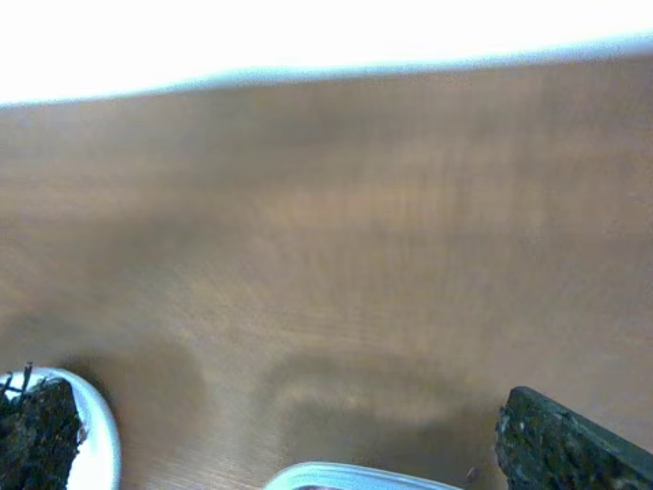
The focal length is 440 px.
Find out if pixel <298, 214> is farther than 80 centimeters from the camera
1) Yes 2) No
2) No
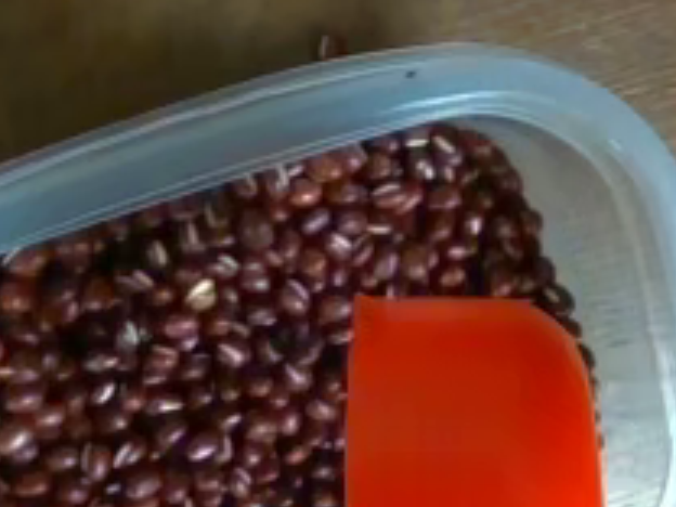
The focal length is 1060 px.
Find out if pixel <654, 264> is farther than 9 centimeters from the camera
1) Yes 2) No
1) Yes
